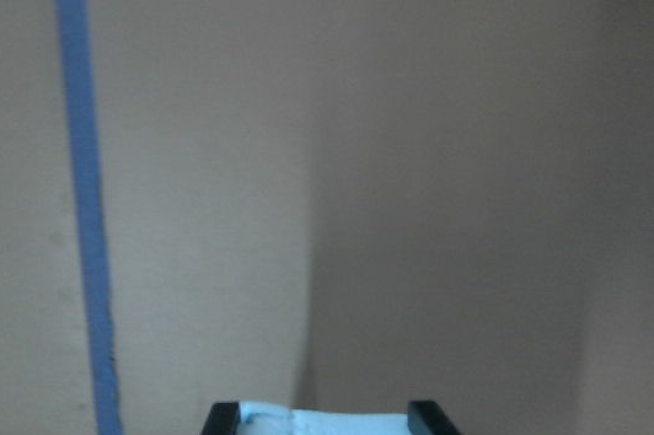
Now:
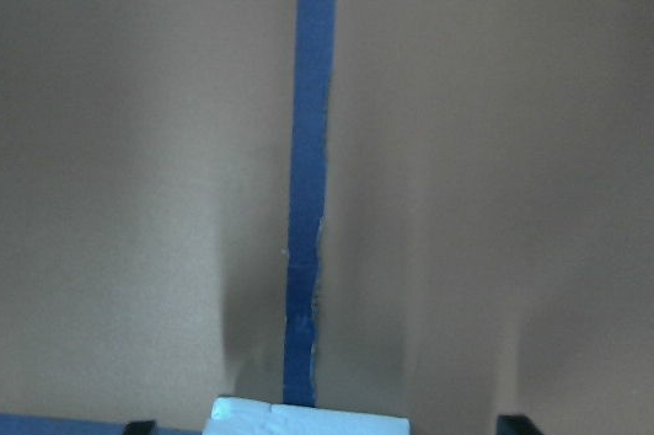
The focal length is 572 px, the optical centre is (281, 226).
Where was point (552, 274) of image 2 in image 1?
[279, 329]
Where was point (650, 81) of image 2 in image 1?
[336, 174]
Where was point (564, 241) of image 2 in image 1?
[285, 302]
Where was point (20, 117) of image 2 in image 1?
out of view
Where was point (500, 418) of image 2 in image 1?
on the gripper
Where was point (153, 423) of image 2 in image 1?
on the gripper
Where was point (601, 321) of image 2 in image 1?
[323, 367]
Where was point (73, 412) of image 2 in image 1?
out of view
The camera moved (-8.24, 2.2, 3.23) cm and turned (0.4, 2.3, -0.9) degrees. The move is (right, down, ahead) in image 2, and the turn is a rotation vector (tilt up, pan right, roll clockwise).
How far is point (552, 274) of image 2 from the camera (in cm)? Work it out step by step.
In image 1: (279, 329)
Lens distortion: small
Corrected for the turn = (279, 329) rotated by (-0.4, -2.3, 0.9) degrees = (254, 333)
Shift in x = 254 - 552 = -298 px
Pixels from centre = 254 - 281 = -27 px
Depth = (focal length * move right - pixels from centre * move ahead) / shift = (572 * (-8.24) - (-27) * 3.23) / (-298) = (-4713.28 - (-87.21)) / (-298) = -4626.07 / (-298) = 15.5 cm
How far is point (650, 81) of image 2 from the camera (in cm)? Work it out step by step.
In image 1: (336, 174)
Lens distortion: small
Corrected for the turn = (336, 174) rotated by (-0.4, -2.3, 0.9) degrees = (314, 179)
Shift in x = 314 - 650 = -336 px
Pixels from centre = 314 - 281 = 33 px
Depth = (focal length * move right - pixels from centre * move ahead) / shift = (572 * (-8.24) - 33 * 3.23) / (-336) = (-4713.28 - 106.59) / (-336) = -4819.87 / (-336) = 14.3 cm
